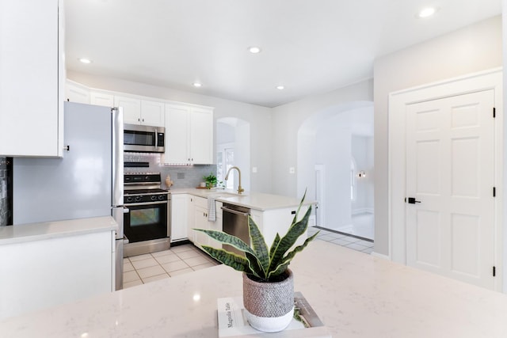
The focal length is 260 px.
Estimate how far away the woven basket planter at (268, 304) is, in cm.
61.3
